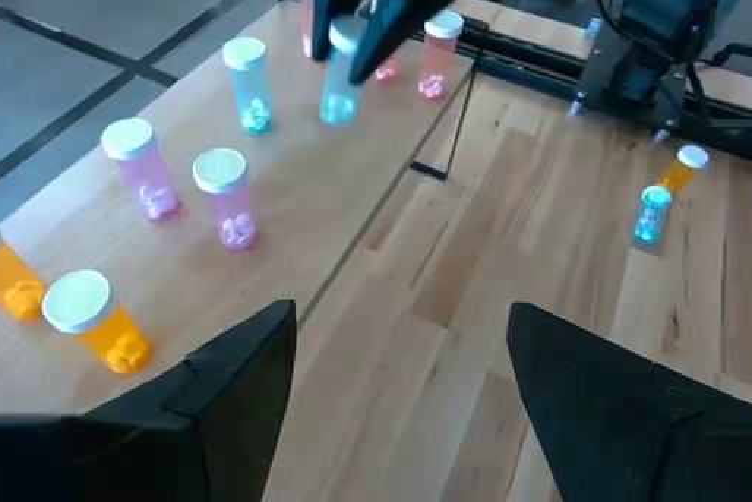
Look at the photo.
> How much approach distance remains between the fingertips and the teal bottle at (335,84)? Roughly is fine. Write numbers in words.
Eight inches.
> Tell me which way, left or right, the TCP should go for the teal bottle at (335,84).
Left.
